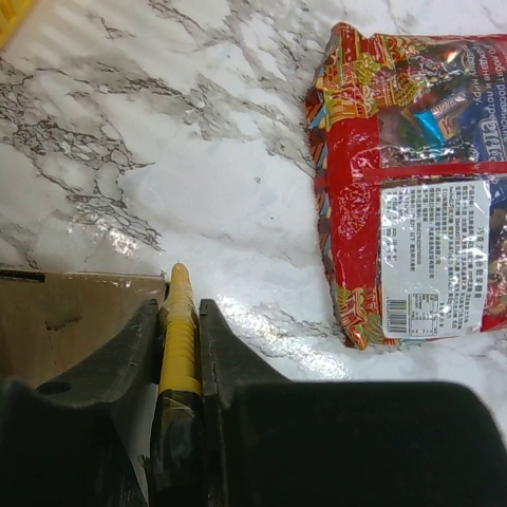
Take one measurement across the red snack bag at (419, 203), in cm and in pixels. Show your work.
Actual span ≈ 19.6 cm
Edges: (419, 36), (419, 339)
Apparent span = 339 − 36 = 303 px
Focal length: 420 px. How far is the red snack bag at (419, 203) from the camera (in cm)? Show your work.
Distance = focal length × actual span ÷ apparent span = 420 × 19.6 ÷ 303 = 27.2 cm
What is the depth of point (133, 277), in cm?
21.4
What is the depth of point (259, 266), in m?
0.281
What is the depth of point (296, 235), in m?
0.285
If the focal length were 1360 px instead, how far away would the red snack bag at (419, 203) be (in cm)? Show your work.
Distance = focal length × actual span ÷ apparent span = 1360 × 19.6 ÷ 303 = 88.0 cm
